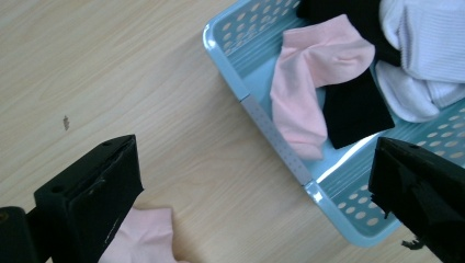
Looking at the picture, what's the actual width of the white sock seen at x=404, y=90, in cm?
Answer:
approximately 4.4 centimeters
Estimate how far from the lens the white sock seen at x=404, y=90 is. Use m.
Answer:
approximately 0.248 meters
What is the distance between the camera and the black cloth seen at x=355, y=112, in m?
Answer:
approximately 0.257 meters
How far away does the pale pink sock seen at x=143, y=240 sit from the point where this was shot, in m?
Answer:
approximately 0.251 meters
